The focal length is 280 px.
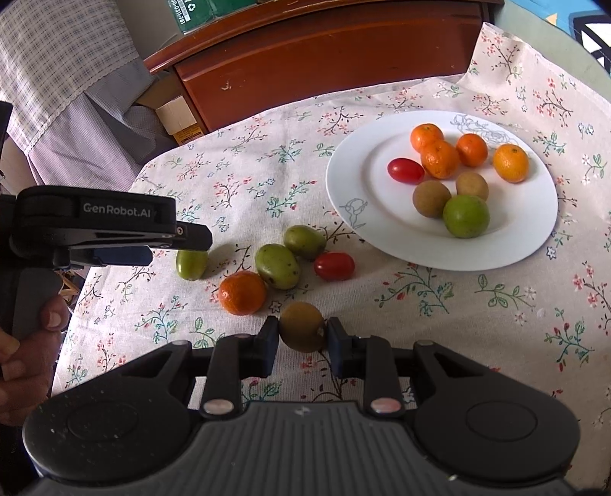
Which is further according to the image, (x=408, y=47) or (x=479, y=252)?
(x=408, y=47)

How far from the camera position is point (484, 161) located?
20.9 cm

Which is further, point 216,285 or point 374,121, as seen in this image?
point 374,121

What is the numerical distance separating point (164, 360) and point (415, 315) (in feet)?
0.458

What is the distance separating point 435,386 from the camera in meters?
0.061

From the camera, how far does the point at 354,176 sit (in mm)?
235

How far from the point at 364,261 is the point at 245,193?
5.81 inches

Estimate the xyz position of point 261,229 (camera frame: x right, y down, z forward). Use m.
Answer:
(-0.034, -0.024, 0.244)

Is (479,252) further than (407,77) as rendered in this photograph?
No

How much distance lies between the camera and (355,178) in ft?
0.764

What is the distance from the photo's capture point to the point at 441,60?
0.282 meters

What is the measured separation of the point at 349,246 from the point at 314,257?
0.028 meters

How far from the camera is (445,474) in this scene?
0.035 metres

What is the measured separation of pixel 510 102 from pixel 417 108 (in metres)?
0.131

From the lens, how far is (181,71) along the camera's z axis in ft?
1.039

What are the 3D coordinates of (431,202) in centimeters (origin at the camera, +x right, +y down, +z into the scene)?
(9.0, -3.7, 18.0)

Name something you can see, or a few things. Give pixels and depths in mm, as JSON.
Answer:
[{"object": "red tomato", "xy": [334, 266], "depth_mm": 184}, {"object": "brown round fruit", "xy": [302, 327], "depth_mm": 133}, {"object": "white plate", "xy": [355, 183], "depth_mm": 228}]

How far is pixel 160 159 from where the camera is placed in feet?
1.316
